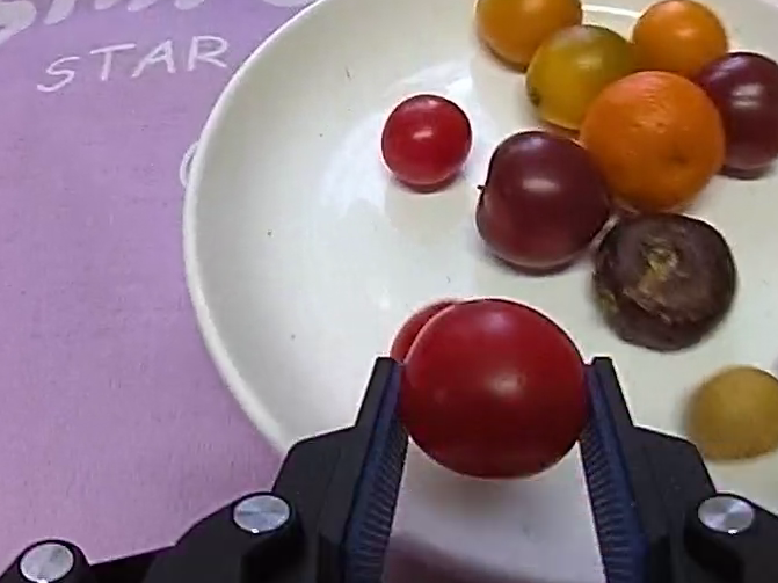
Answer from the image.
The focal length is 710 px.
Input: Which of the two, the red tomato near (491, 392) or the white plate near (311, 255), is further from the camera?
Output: the white plate
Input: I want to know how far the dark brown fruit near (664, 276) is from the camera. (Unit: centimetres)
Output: around 19.4 centimetres
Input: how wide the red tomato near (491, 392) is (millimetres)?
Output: around 30 millimetres
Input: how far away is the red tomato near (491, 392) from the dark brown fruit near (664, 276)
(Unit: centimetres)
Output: around 10.2 centimetres
